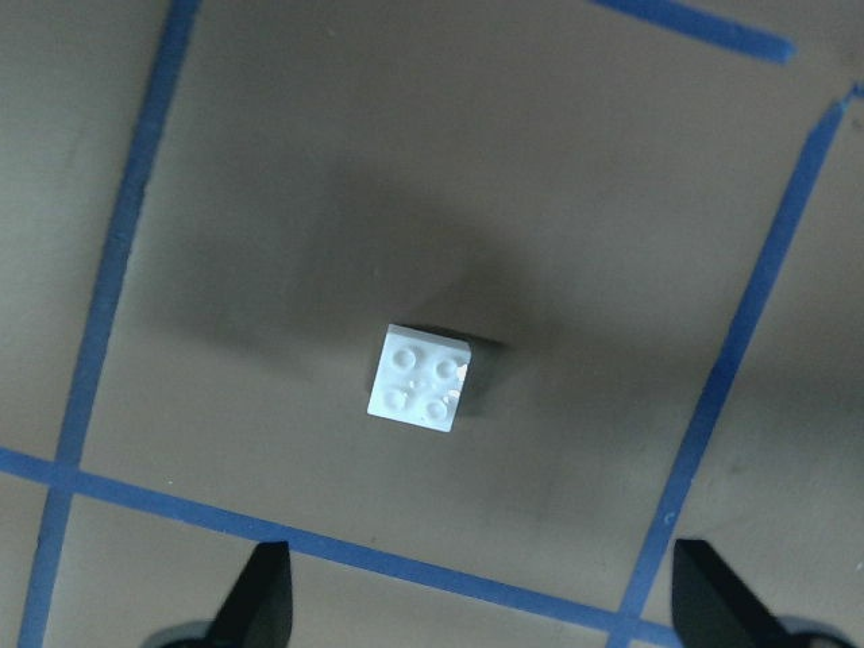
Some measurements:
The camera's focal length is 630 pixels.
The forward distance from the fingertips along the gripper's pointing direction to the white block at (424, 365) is 0.077 m.
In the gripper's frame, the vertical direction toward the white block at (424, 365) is up.
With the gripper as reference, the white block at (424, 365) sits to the left.
